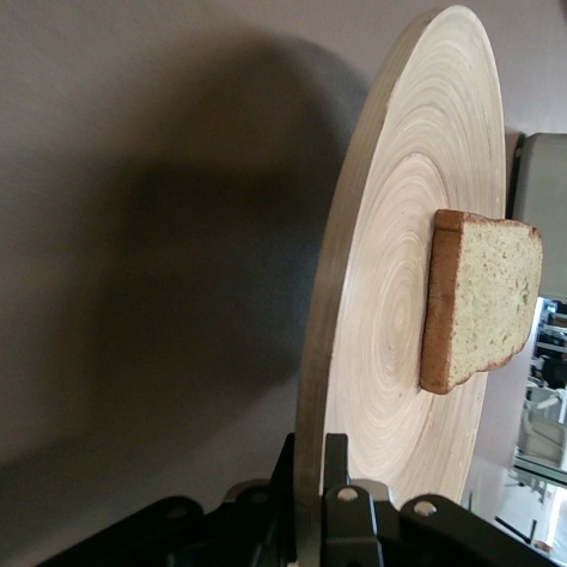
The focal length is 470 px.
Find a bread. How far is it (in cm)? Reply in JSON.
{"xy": [483, 258], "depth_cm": 31.6}
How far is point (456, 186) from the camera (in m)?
0.303
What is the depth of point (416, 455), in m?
0.306
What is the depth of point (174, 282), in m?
0.177
